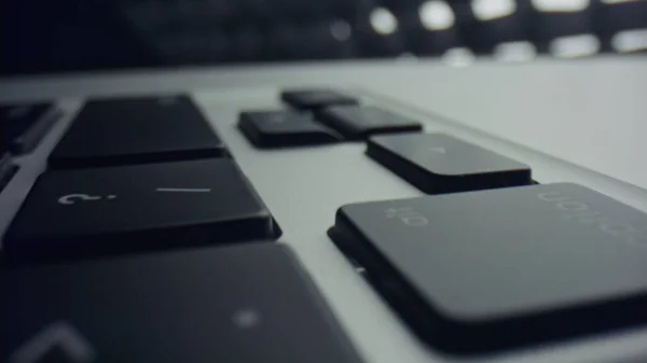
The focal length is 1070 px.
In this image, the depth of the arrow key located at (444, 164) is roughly eight centimetres.
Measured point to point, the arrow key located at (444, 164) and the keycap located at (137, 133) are three centimetres apart.
